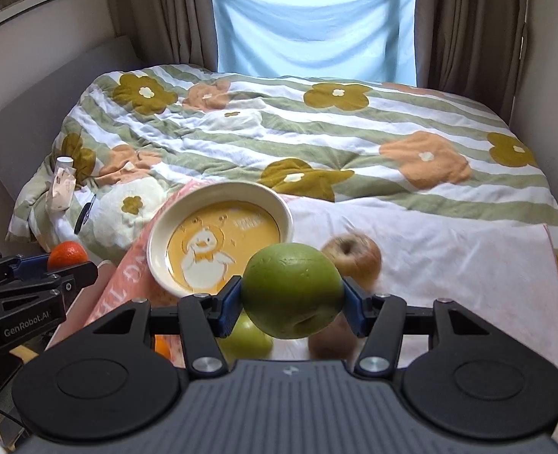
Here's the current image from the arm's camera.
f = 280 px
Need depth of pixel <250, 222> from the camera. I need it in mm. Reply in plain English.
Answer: In this image, the depth of pixel <250, 222> is roughly 414 millimeters.
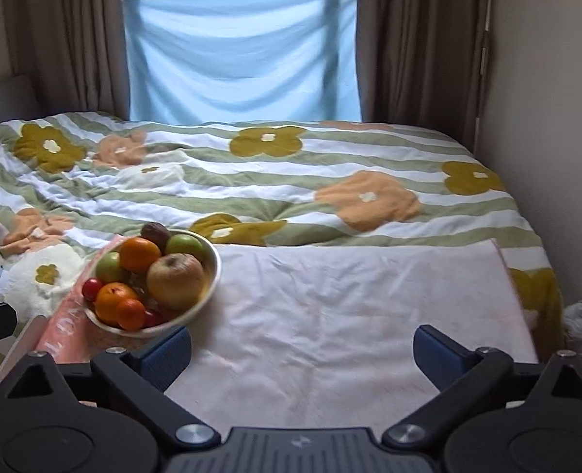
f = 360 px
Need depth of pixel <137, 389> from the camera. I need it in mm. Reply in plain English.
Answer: In this image, the depth of pixel <137, 389> is roughly 71 millimeters.
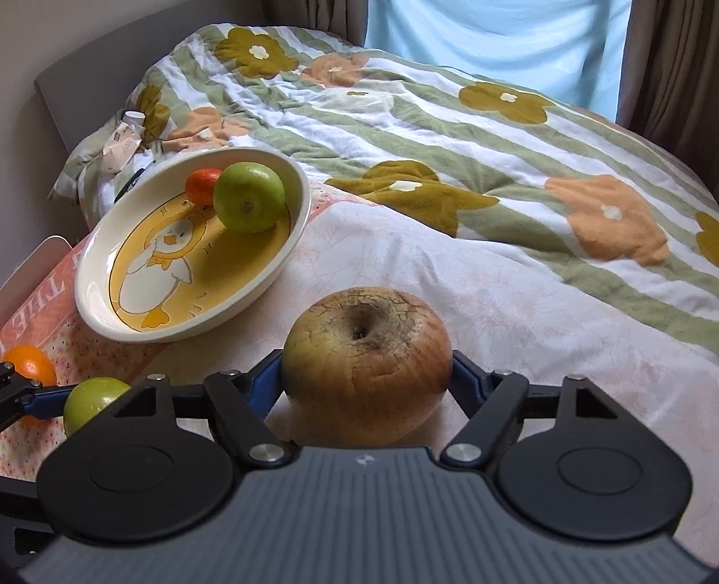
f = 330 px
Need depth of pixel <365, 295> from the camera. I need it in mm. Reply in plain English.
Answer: In this image, the depth of pixel <365, 295> is roughly 131 millimeters.
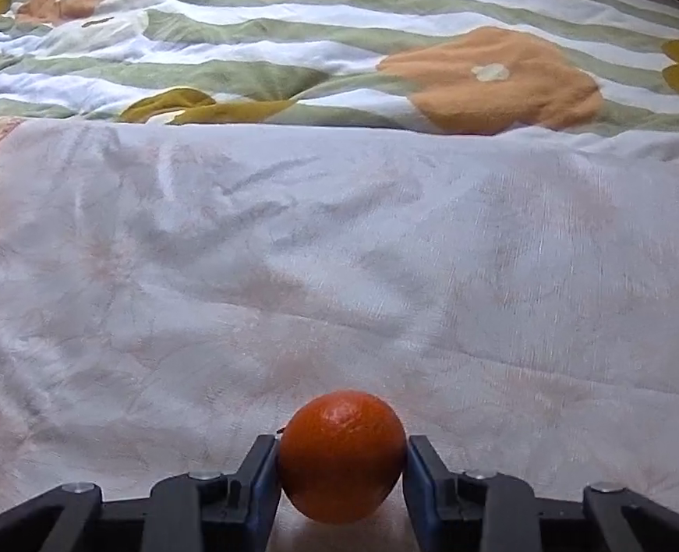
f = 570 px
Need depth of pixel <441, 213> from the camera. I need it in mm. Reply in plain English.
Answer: In this image, the depth of pixel <441, 213> is roughly 254 millimeters.
